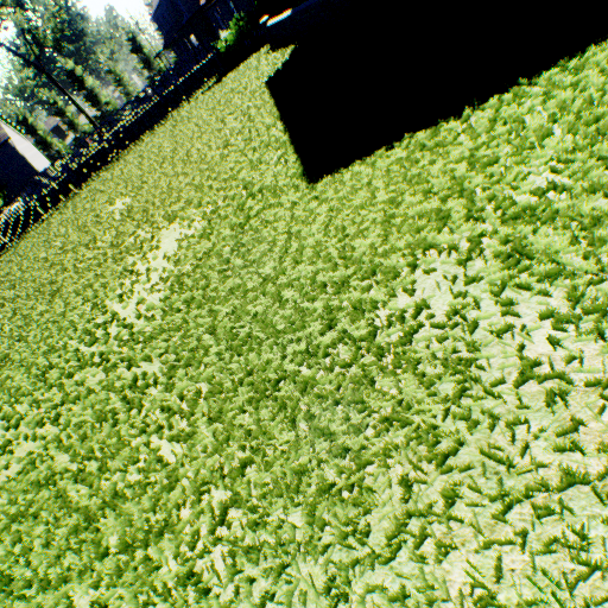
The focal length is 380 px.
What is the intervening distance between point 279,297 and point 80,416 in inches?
107

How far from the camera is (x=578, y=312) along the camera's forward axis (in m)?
2.18

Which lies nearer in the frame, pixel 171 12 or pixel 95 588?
pixel 95 588

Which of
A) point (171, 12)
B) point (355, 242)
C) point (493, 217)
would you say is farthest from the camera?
point (171, 12)

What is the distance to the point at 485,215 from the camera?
3.08 meters

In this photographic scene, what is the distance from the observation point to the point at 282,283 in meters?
3.78

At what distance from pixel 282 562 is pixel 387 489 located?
71 cm

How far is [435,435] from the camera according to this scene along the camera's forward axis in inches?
80.6

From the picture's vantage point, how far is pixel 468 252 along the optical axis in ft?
9.42

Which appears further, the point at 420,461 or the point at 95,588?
the point at 95,588

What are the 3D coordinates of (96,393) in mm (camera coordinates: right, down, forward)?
(-2409, 1045, 4242)

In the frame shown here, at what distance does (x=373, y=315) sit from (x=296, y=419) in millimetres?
966

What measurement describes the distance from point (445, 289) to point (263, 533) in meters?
2.02

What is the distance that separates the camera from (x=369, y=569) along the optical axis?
1736 millimetres

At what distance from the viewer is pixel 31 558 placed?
2865 millimetres

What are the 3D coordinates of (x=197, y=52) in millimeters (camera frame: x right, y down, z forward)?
(-11898, -27711, 43736)

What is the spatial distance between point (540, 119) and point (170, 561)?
455 centimetres

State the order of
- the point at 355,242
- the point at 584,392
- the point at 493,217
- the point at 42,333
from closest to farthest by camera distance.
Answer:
1. the point at 584,392
2. the point at 493,217
3. the point at 355,242
4. the point at 42,333

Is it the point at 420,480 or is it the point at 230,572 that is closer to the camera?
the point at 420,480

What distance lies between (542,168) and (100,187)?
17.4 meters

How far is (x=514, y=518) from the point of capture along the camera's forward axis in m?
1.65

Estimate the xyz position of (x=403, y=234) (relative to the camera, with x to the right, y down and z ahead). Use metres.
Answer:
(0.85, -0.59, 3.37)

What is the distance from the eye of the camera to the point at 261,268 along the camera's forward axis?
4.26m
